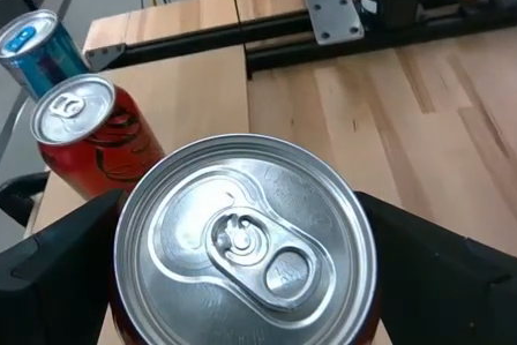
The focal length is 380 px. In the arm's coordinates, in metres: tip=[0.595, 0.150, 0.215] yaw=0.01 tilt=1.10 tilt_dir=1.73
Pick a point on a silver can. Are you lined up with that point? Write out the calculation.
Silver can: pixel (247, 254)
Going straight down, the gripper lands at: (237, 205)
Gap right in the image ≈ 0.005 m
Gap up in the image ≈ -0.024 m
Image right, in the arm's axes = (cos(yaw), sin(yaw)) = (cos(0.01), sin(0.01)) = (1.000, 0.010)
Image up, in the arm's axes = (-sin(yaw), cos(yaw)) = (-0.010, 1.000)
Move = gap right × image right + gap up × image up = 0.005 × (1.000, 0.010) + (-0.024) × (-0.010, 1.000) = (0.005, -0.024) m
New position = tip + move = (0.595, 0.150) + (0.005, -0.024) = (0.600, 0.126) m
Length of the move = √(0.005² + (-0.024)²) = 0.025 m
Lined up (within 0.02 m)? 0.025 ≥ 0.02, so no
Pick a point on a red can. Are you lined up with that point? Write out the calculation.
Red can: pixel (98, 144)
Going straight down, the gripper lands at: (237, 205)
Gap right in the image ≈ -0.083 m
Gap up in the image ≈ 0.079 m
Image right, in the arm's axes = (cos(yaw), sin(yaw)) = (cos(0.01), sin(0.01)) = (1.000, 0.010)
Image up, in the arm's axes = (-sin(yaw), cos(yaw)) = (-0.010, 1.000)
Move = gap right × image right + gap up × image up = -0.083 × (1.000, 0.010) + 0.079 × (-0.010, 1.000) = (-0.084, 0.078) m
New position = tip + move = (0.595, 0.150) + (-0.084, 0.078) = (0.511, 0.228) m
Length of the move = √((-0.084)² + 0.078²) = 0.115 m
Lined up (within 0.02 m)? 0.115 ≥ 0.02, so no
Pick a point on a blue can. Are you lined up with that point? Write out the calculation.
Blue can: pixel (36, 52)
Going straight down, the gripper lands at: (237, 205)
Gap right in the image ≈ -0.135 m
Gap up in the image ≈ 0.155 m
Image right, in the arm's axes = (cos(yaw), sin(yaw)) = (cos(0.01), sin(0.01)) = (1.000, 0.010)
Image up, in the arm's axes = (-sin(yaw), cos(yaw)) = (-0.010, 1.000)
Move = gap right × image right + gap up × image up = -0.135 × (1.000, 0.010) + 0.155 × (-0.010, 1.000) = (-0.137, 0.154) m
New position = tip + move = (0.595, 0.150) + (-0.137, 0.154) = (0.458, 0.304) m
Length of the move = √((-0.137)² + 0.154²) = 0.206 m
Lined up (within 0.02 m)? 0.206 ≥ 0.02, so no
